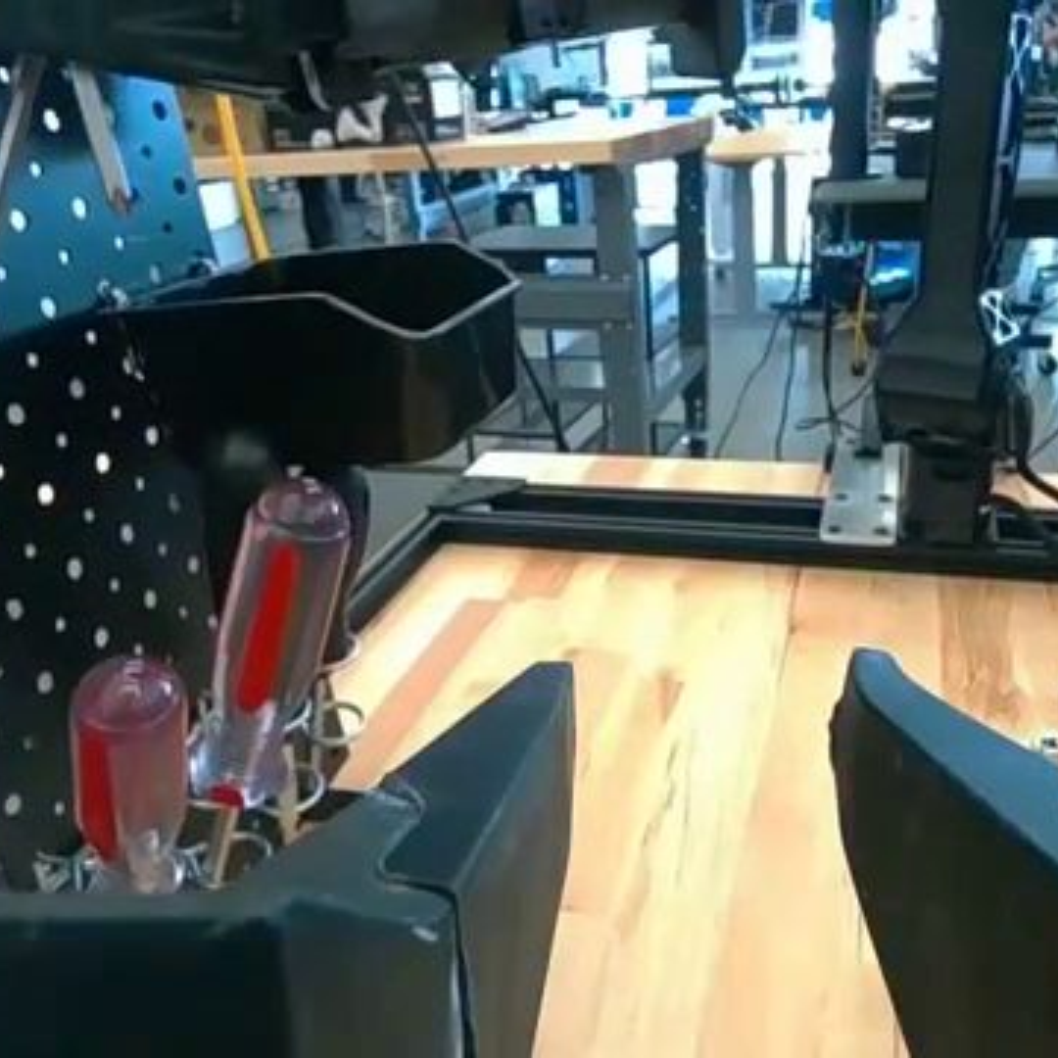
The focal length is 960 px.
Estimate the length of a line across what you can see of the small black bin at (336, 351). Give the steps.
True size ≈ 11.6 cm
Edges: (149, 373), (515, 345)
Size in pixels = √((515 - 149)² + (373 - 345)²) = 367 px
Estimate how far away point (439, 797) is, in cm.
7.0
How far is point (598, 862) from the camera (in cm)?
42.4
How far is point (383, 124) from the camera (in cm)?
213.0
